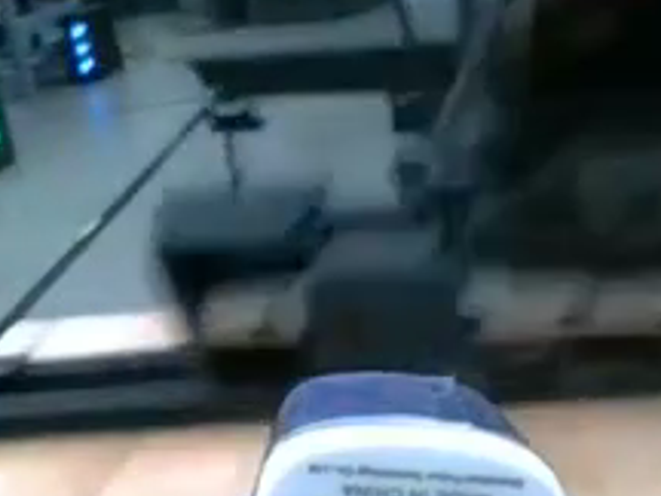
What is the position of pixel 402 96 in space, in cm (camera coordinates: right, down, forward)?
(6.8, -14.4, 99.4)

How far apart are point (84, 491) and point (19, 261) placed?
313.9 cm

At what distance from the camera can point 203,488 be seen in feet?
1.672

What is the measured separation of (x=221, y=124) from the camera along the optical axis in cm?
113.4

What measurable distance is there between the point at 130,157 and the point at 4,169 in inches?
25.30

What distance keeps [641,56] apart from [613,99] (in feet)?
0.038

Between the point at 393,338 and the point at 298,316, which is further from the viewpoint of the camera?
the point at 298,316

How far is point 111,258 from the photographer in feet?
11.175

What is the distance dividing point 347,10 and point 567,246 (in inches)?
33.24

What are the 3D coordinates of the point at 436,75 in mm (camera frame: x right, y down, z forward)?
(93, -152, 922)

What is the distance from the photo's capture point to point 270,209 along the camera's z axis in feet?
0.610

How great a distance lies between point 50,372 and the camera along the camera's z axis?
626 mm

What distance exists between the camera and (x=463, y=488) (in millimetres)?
86

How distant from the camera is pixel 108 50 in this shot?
6.158m

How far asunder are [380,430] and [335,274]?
0.088 m

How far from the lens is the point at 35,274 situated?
11.087ft

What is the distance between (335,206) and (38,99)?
610.7 cm

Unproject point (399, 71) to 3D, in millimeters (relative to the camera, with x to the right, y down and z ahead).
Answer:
(62, -158, 939)

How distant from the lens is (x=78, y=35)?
5933 mm
